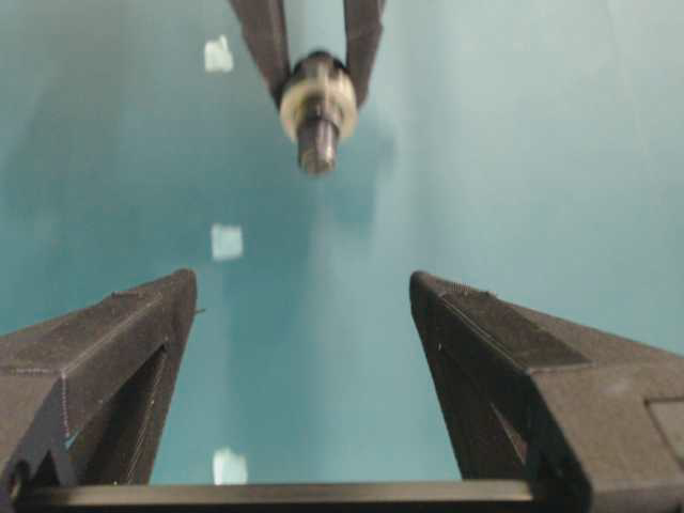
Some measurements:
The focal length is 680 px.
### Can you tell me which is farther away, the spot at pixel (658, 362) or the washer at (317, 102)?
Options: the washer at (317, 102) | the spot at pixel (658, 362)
the washer at (317, 102)

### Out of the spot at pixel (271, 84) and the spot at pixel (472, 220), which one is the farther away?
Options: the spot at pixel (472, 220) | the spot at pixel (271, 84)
the spot at pixel (472, 220)

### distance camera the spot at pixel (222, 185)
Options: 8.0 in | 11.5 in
11.5 in

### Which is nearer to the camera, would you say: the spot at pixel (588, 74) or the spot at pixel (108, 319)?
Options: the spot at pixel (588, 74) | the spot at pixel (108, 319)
the spot at pixel (108, 319)

